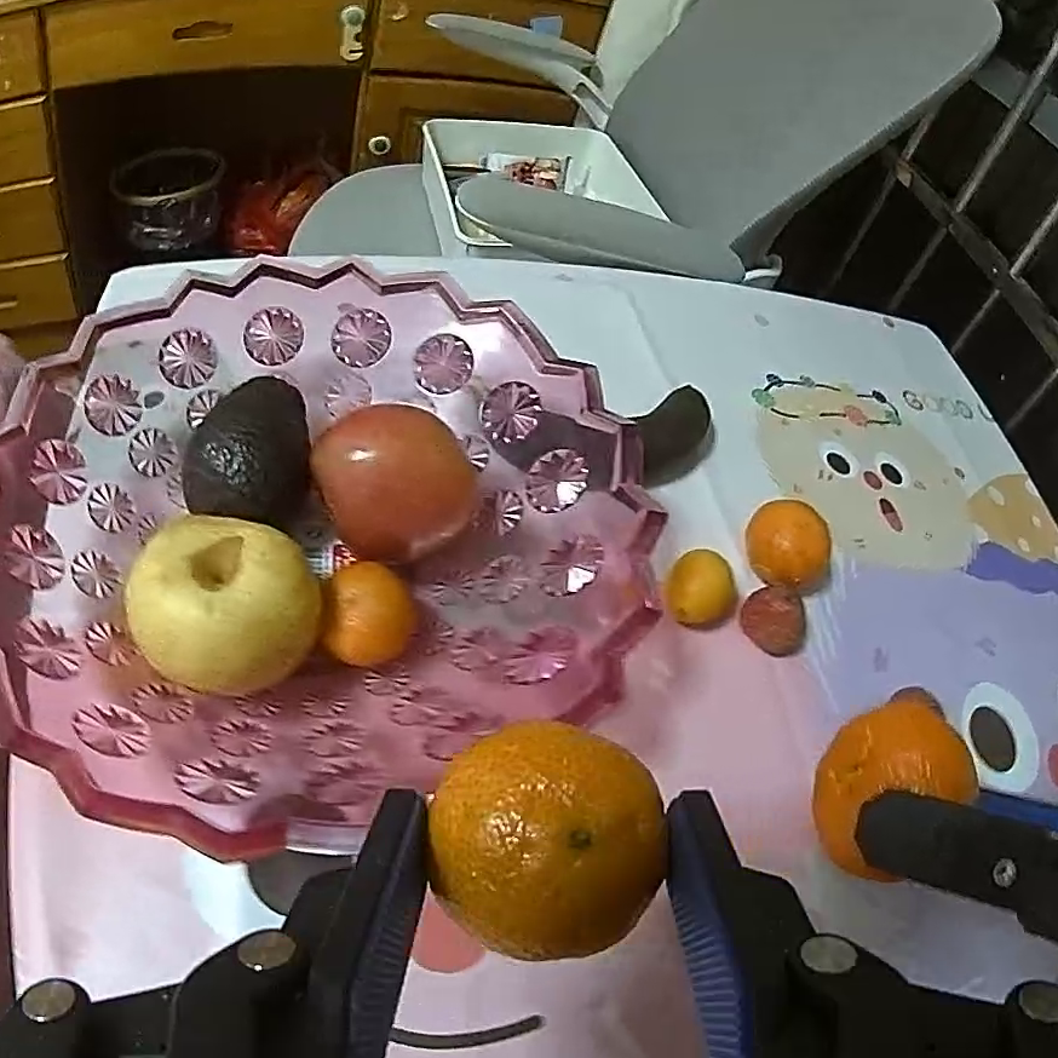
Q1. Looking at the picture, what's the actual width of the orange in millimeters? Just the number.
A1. 37

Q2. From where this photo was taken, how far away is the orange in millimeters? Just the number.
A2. 106

